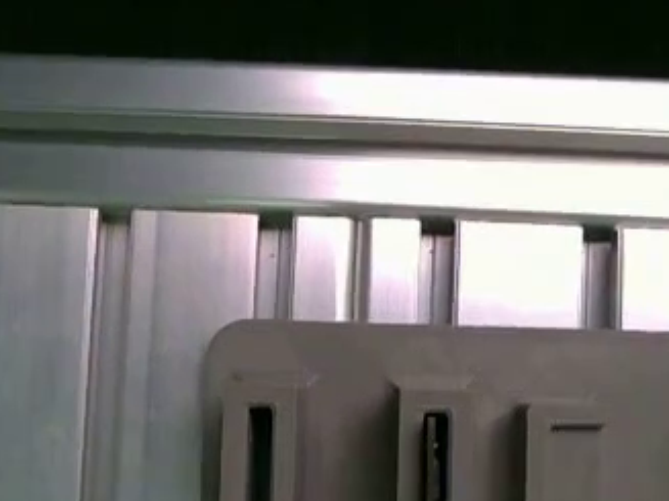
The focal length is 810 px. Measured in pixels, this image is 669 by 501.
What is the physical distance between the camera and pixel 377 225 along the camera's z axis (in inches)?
7.81

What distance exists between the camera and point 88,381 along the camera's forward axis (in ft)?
0.639

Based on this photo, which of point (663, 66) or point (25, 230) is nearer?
point (25, 230)

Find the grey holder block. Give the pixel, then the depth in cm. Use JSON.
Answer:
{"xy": [635, 410], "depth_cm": 18.4}

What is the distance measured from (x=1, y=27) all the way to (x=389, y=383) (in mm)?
973

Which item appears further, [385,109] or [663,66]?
[663,66]

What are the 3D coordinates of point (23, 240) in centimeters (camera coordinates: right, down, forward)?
(-7.5, -0.2, 20.0)

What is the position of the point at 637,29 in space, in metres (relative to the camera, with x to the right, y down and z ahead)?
(0.362, -0.263, 0.981)

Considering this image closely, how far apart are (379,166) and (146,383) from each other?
0.252 ft

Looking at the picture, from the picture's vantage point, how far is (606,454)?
18.3cm

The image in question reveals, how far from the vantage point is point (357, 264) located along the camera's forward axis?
19.8cm

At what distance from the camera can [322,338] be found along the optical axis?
0.620 feet

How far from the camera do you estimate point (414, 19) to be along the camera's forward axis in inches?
39.12

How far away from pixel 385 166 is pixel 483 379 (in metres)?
0.057

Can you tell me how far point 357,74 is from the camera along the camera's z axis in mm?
202

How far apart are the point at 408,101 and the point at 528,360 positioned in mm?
69

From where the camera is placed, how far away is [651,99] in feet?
0.654
